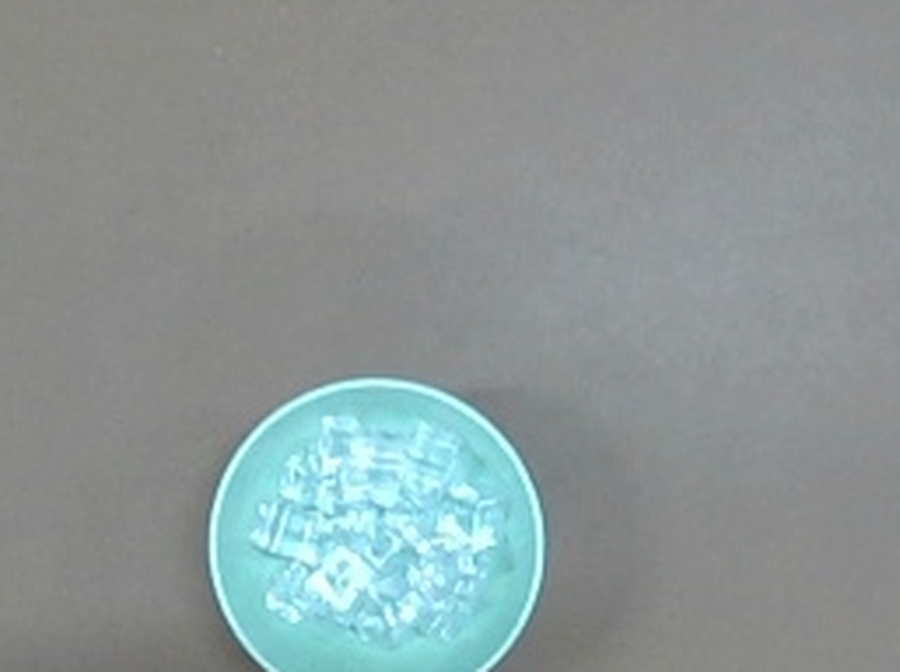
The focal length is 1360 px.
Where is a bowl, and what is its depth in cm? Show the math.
Position in the image: (246, 610)
Opposite edges: (208, 546), (544, 546)
Apparent span = 544 − 208 = 336 px
Physical span ≈ 13.7 cm
Distance = focal length × physical span ÷ apparent span = 1360 × 13.7 ÷ 336 = 55.5 cm
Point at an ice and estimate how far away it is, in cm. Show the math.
Position in the image: (365, 544)
Opposite edges: (271, 497), (497, 560)
Apparent span = √((497 − 271)² + (560 − 497)²) = 235 px
Physical span ≈ 9.8 cm
Distance = focal length × physical span ÷ apparent span = 1360 × 9.8 ÷ 235 = 56.7 cm
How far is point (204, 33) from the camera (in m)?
0.58
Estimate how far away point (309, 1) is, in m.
0.58
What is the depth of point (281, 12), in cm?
57.7
